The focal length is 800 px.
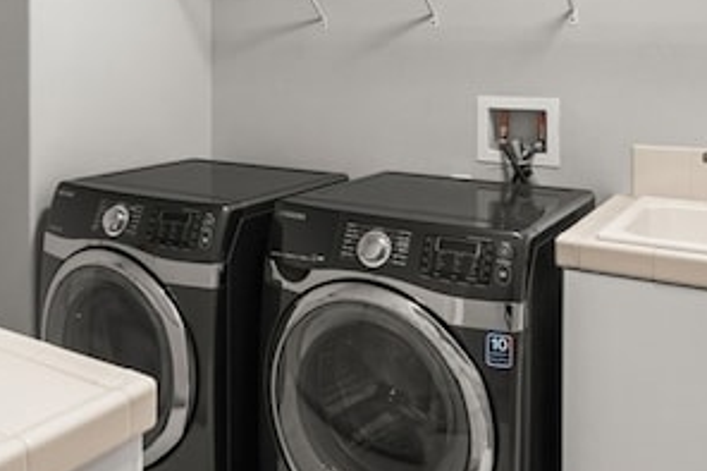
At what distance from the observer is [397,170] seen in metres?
2.61

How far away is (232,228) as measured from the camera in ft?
6.71

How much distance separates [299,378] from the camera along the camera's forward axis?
2018 mm

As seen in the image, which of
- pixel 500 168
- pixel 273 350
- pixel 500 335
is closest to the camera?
pixel 500 335

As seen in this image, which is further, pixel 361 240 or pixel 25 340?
pixel 361 240

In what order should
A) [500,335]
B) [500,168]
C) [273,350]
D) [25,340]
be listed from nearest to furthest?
[25,340], [500,335], [273,350], [500,168]

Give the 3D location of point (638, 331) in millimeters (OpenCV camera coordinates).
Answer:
(589, 190, 1754)

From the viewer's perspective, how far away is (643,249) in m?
1.72

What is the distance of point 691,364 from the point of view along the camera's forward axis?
5.62 ft

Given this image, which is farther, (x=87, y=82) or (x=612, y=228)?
(x=87, y=82)

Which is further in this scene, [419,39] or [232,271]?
[419,39]

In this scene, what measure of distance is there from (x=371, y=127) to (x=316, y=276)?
86 cm

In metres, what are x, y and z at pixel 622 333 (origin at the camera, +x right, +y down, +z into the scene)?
(0.56, 0.20, 1.77)

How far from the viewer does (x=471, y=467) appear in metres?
1.80

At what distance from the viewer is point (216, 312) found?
204cm

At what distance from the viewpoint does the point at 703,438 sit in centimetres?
173

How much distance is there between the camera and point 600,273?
177cm

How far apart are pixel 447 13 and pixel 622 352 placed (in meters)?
1.18

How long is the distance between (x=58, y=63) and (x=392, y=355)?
4.42 feet

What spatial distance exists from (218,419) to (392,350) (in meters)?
0.53

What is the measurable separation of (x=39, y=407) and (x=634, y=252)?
1.26m

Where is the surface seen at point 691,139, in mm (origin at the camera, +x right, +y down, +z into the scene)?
(894, -262, 2180)

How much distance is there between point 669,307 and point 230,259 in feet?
3.33
